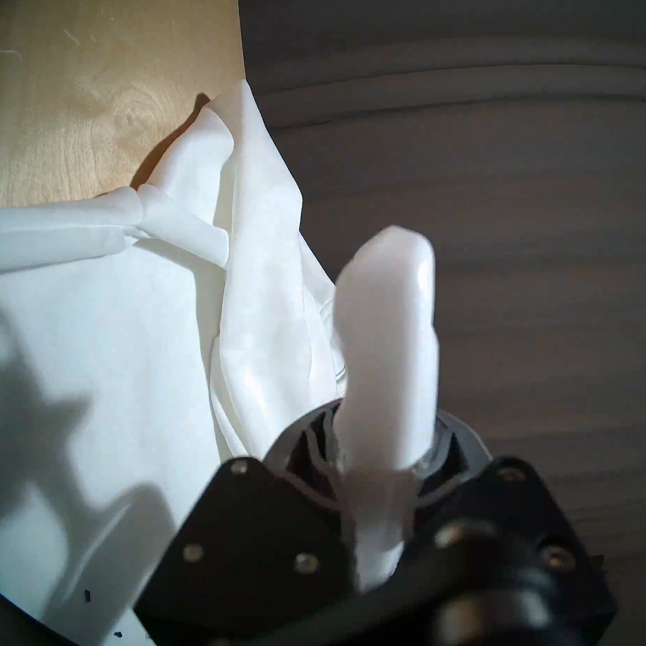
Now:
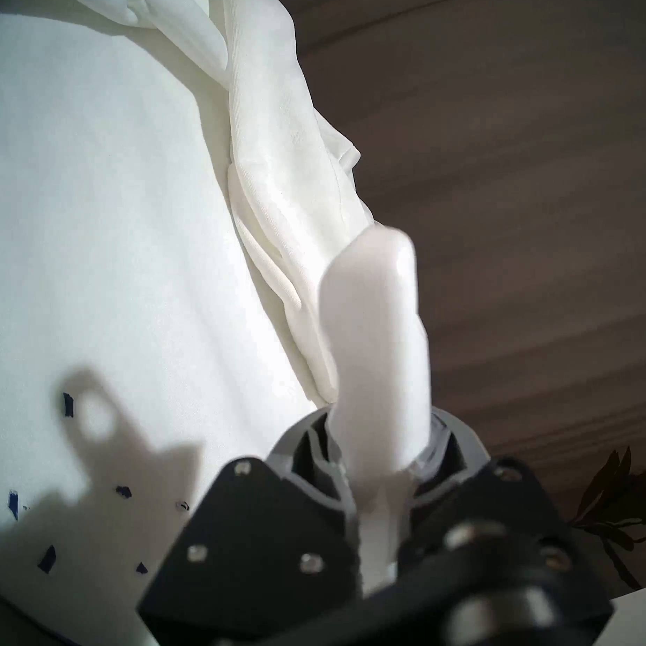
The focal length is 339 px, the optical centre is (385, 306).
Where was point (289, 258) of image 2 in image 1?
[251, 436]
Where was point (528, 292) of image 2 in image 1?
[494, 388]
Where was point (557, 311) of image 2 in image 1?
[518, 410]
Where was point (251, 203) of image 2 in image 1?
[227, 386]
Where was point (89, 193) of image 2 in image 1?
[91, 437]
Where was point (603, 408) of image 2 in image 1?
hidden
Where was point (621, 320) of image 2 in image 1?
[577, 430]
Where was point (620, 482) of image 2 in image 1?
hidden
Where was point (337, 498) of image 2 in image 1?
on the gripper
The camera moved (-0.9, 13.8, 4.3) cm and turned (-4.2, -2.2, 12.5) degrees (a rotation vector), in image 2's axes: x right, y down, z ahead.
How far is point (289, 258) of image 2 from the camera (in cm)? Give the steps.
Same point in image 1: (251, 436)
Lens distortion: small
Corrected for the turn = (251, 436) rotated by (4.2, 2.2, -12.5) degrees = (296, 430)
Disparity in y = 430 - 258 = 172 px
Pixels from centre = 430 - 306 = 124 px
Depth = (focal length * move down - pixels from centre * move ahead) / disparity = (339 * 13.8 - 124 * 4.3) / 172 = (4678.2 - 533.2) / 172 = 4145 / 172 = 24.1 cm
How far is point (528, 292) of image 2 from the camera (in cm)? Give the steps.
Same point in image 1: (494, 388)
Lens distortion: small
Corrected for the turn = (494, 388) rotated by (4.2, 2.2, -12.5) degrees = (520, 336)
Disparity in y = 336 - 292 = 44 px
Pixels from centre = 336 - 306 = 30 px
Depth = (focal length * move down - pixels from centre * move ahead) / disparity = (339 * 13.8 - 30 * 4.3) / 44 = (4678.2 - 129) / 44 = 4549.2 / 44 = 103.4 cm
